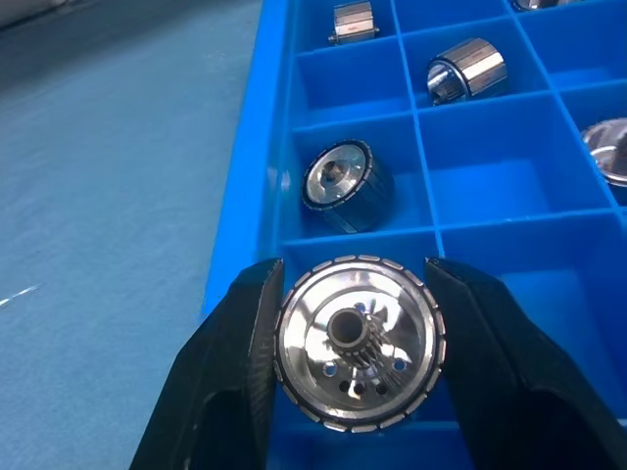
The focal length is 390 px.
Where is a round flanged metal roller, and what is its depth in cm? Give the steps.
Position in the image: (360, 343)
Edges: (357, 432), (363, 256)
Apparent size = √((363 - 357)² + (432 - 256)²) = 176 px
Real size ≈ 3.9 cm
Depth = focal length · real size / apparent size = 390 · 3.9 / 176 = 8.6 cm
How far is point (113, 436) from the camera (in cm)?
15.0
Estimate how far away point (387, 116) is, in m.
0.154
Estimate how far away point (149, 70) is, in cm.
30.3
